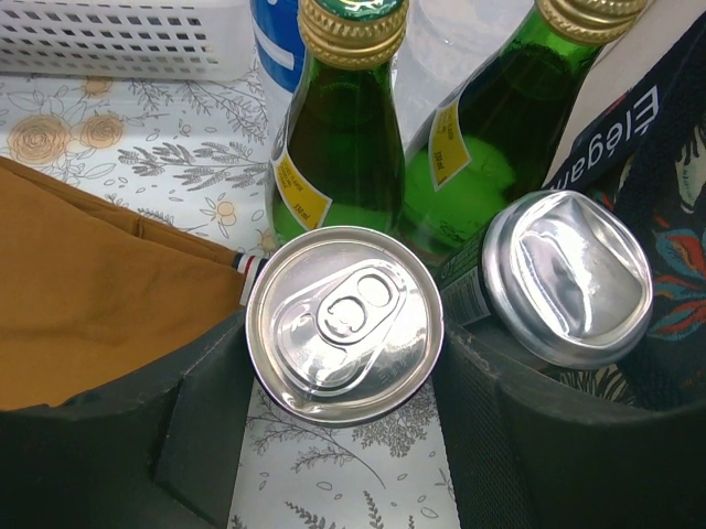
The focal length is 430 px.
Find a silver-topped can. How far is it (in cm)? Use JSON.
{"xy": [344, 320], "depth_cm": 11.8}
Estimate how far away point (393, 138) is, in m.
0.160
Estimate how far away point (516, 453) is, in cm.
7.3
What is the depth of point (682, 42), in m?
0.169
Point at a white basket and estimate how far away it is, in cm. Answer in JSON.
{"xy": [194, 39], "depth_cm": 24.7}
